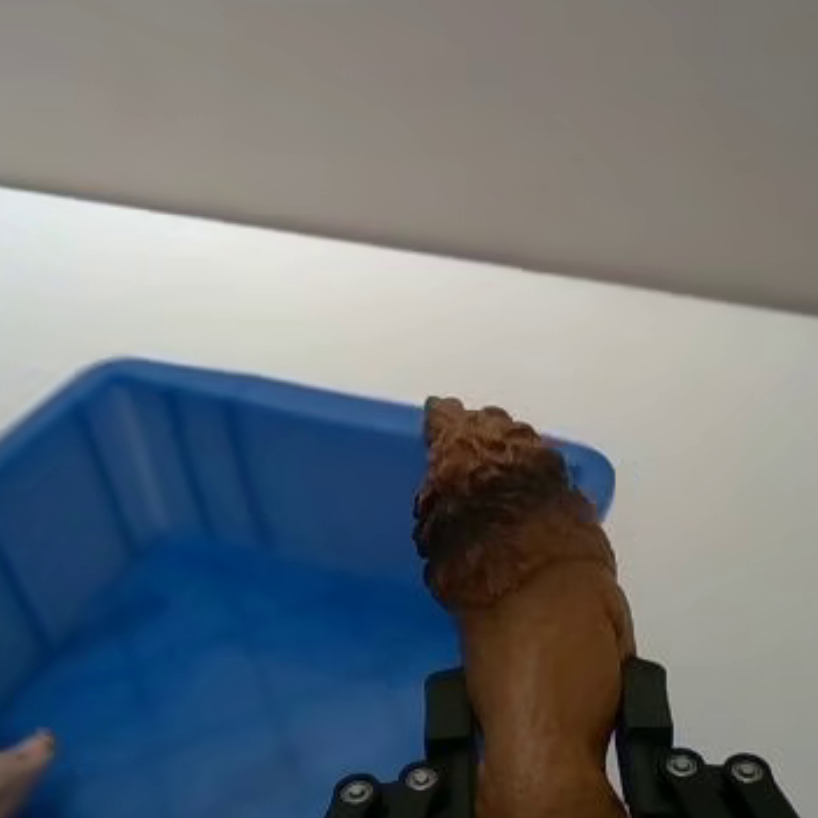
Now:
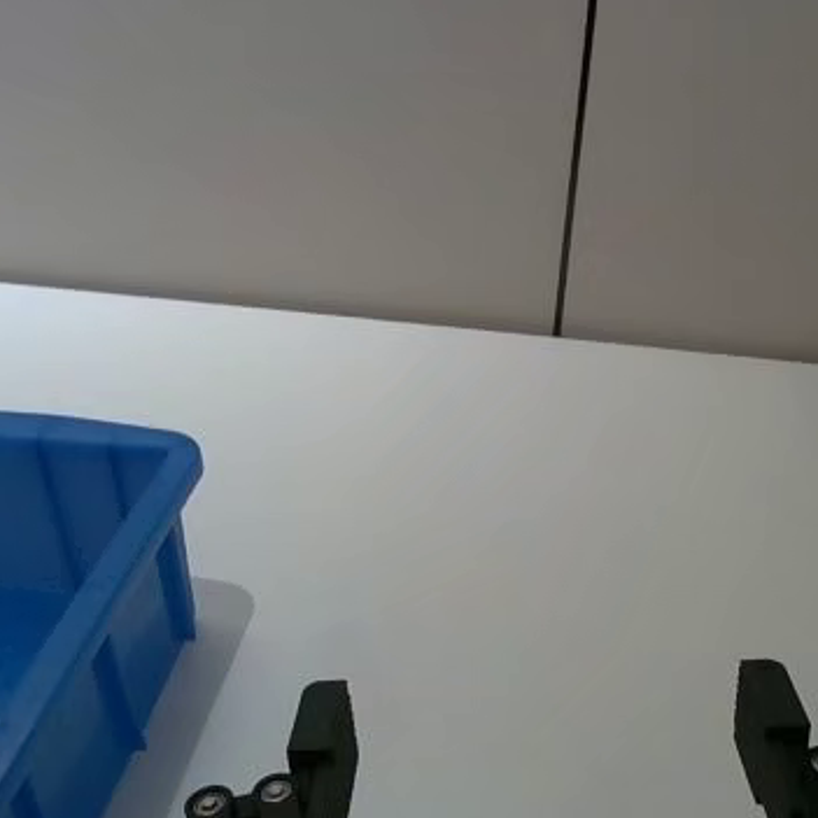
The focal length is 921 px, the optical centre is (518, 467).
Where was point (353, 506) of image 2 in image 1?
[733, 525]
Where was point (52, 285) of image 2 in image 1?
[405, 253]
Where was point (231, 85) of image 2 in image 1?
[614, 48]
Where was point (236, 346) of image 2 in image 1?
[593, 329]
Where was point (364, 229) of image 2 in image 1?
[737, 207]
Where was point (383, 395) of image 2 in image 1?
[755, 395]
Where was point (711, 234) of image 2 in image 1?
out of view
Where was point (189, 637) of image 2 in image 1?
hidden
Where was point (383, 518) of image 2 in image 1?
[768, 542]
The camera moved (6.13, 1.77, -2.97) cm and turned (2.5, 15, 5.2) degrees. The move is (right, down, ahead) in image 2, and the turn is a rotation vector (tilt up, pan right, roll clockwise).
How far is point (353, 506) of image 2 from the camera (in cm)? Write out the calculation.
Same point in image 1: (733, 525)
Lens distortion: small
Corrected for the turn = (733, 525) rotated by (-2.5, -15, -5.2) degrees = (495, 555)
Disparity in x = 495 - 353 = 142 px
Pixels from centre = 495 - 518 = -23 px
Depth = (focal length · move right - pixels from centre · move ahead) / disparity = (921 · 6.13 - (-23) · (-2.97)) / 142 = (5645.73 - 68.31) / 142 = 5577.42 / 142 = 39.3 cm
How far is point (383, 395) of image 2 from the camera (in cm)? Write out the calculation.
Same point in image 1: (755, 395)
Lens distortion: small
Corrected for the turn = (755, 395) rotated by (-2.5, -15, -5.2) degrees = (503, 427)
Disparity in x = 503 - 383 = 120 px
Pixels from centre = 503 - 518 = -15 px
Depth = (focal length · move right - pixels from centre · move ahead) / disparity = (921 · 6.13 - (-15) · (-2.97)) / 120 = (5645.73 - 44.55) / 120 = 5601.18 / 120 = 46.7 cm
